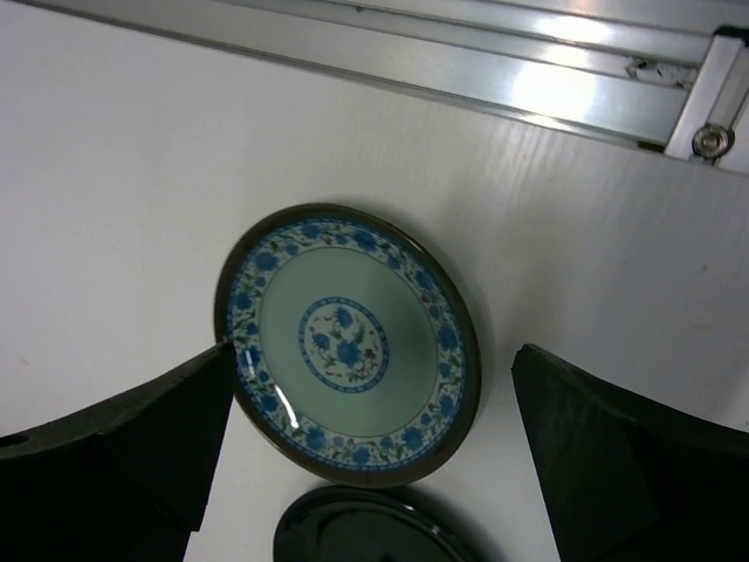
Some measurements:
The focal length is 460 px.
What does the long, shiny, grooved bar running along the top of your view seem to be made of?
Metal, likely aluminium
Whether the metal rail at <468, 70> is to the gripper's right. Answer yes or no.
yes
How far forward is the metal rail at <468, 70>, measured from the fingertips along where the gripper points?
~10.7 cm
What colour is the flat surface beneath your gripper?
White or light grey
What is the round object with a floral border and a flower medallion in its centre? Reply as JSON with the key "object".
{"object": "plate"}
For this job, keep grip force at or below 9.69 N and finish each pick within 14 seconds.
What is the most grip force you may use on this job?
I may use at most 9.69 N of grip force.
